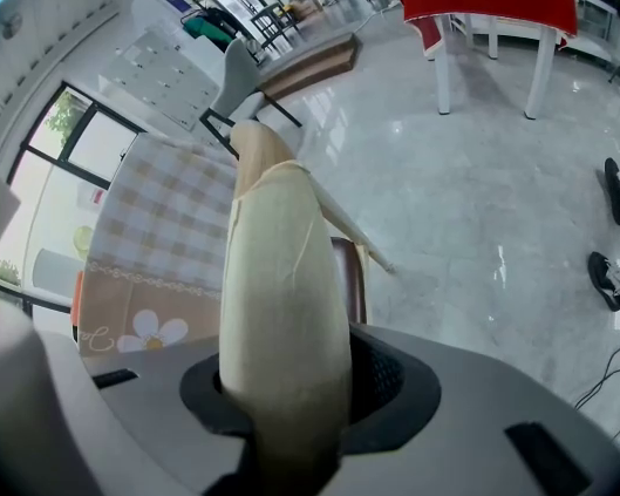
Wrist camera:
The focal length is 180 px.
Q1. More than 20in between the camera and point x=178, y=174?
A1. No.

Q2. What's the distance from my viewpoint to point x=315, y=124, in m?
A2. About 1.176m from the camera.

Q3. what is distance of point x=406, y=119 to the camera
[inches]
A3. About 30.7in from the camera.

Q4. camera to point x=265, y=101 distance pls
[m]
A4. Roughly 1.007m from the viewpoint.

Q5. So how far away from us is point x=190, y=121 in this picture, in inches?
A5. Roughly 63.5in.

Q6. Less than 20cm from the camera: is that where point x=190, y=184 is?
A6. No.

